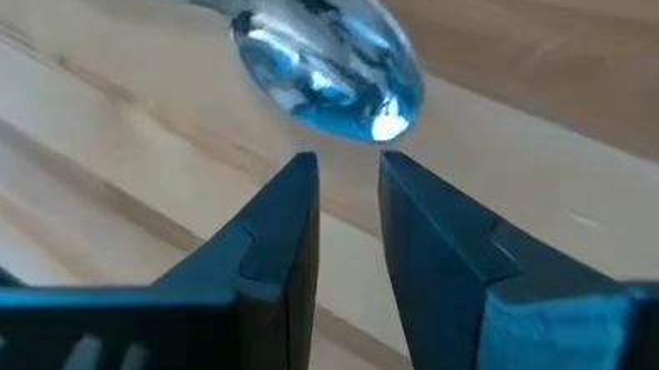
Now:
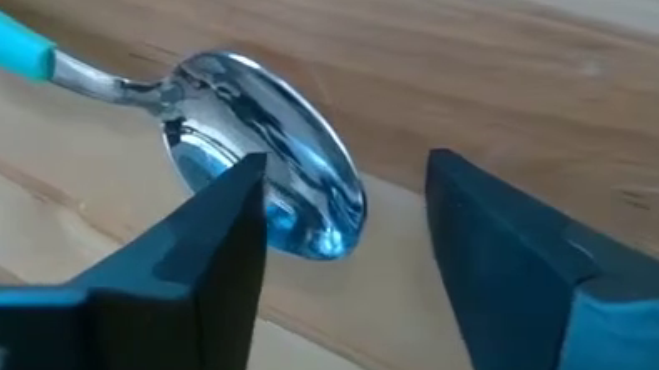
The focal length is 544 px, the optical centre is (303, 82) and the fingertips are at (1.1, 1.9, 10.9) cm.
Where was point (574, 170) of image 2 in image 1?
[617, 65]
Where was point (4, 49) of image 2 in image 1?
out of view
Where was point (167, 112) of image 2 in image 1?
[238, 10]
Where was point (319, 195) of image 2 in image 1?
[378, 73]
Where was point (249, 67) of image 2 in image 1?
out of view
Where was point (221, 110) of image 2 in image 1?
[289, 6]
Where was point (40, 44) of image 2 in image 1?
out of view
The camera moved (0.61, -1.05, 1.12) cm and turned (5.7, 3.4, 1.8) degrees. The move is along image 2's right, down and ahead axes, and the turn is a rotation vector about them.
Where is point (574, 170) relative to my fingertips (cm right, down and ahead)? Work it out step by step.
In image 1: (617, 65)
Lens distortion: small
Corrected for the turn = (617, 65) rotated by (-5.7, -3.4, -1.8) degrees = (576, 110)
Parallax in y = 110 - 170 = -60 px
Pixels from centre = 110 - 82 = 28 px
Depth = (focal length * move down - pixels from centre * move ahead) / parallax = (544 * (-1.05) - 28 * 1.12) / (-60) = (-571.2 - 31.36) / (-60) = -602.56 / (-60) = 10.0 cm
Right of the camera = (x - centre x) * depth / focal length = (574 - 303) * 10.0 / 544 = 5.0 cm
Down from the camera = (y - centre y) * depth / focal length = (170 - 82) * 10.0 / 544 = 1.6 cm
Offset = (right, down, depth) - fingertips = (5.0, 1.6, 10.0) - (1.1, 1.9, 10.9) = (3.9, -0.3, -0.9) cm
Would closing now pinch that exact spot? maybe
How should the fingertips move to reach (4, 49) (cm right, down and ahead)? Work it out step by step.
In image 1: out of view, so can't triangulate
Estimated depth ≈ 12.9 cm
Right of the camera = (x - centre x) * depth / focal length = (4 - 303) * 12.9 / 544 = -7.1 cm
Down from the camera = (y - centre y) * depth / focal length = (49 - 82) * 12.9 / 544 = -0.8 cm
Offset = (right, down, depth) - fingertips = (-7.1, -0.8, 12.9) - (1.1, 1.9, 10.9) = (-8.2, -2.7, 2.0) cm
Would closing now pinch that exact spot? no
